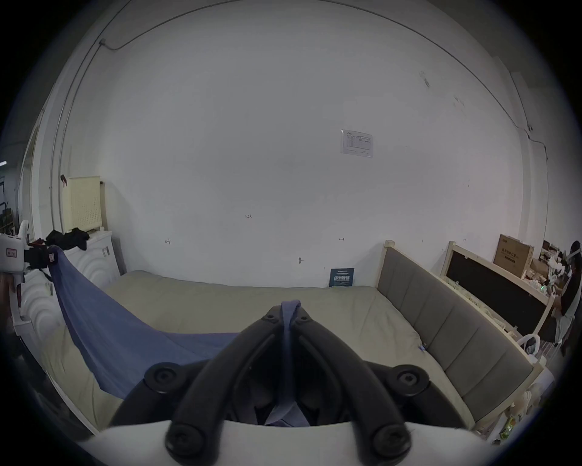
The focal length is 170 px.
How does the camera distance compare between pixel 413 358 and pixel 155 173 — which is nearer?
pixel 413 358

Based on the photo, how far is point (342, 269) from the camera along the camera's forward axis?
45.67 inches

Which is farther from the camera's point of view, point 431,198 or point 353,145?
point 431,198

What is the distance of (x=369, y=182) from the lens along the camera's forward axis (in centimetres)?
101.8

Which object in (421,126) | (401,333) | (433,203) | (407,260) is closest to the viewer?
(401,333)

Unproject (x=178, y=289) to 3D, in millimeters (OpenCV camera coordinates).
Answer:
(-744, 370, 948)

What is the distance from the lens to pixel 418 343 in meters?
0.531

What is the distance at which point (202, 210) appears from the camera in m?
1.021

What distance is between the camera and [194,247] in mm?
1075

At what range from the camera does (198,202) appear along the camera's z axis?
1.007 meters

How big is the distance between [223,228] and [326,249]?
68.9 centimetres

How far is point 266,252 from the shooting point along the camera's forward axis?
1.105 meters

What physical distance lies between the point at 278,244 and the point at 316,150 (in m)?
0.630

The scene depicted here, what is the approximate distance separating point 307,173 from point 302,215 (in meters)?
0.260

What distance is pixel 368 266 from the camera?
1164mm

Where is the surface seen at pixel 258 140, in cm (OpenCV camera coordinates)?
(-19.5, -55.9, 93.3)

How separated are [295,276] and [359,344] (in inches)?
24.84

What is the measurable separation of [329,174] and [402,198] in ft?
1.876

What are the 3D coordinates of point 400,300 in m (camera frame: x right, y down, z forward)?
(0.623, 0.380, 0.809)

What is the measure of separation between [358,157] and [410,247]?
805mm

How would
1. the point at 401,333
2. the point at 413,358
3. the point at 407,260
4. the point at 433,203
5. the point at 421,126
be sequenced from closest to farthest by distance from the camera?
the point at 413,358 < the point at 401,333 < the point at 407,260 < the point at 421,126 < the point at 433,203

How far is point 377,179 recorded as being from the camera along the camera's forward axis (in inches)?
39.90
